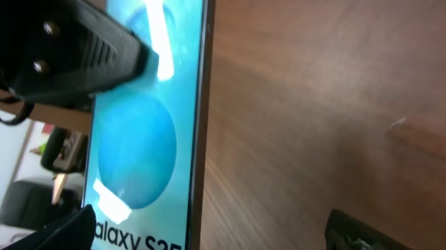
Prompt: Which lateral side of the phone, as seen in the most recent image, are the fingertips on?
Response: right

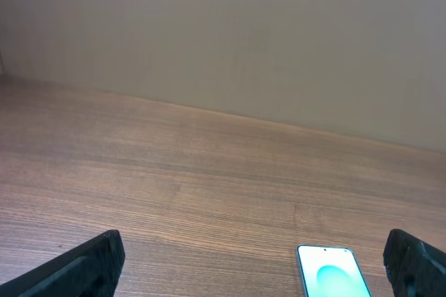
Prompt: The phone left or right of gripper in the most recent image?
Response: right

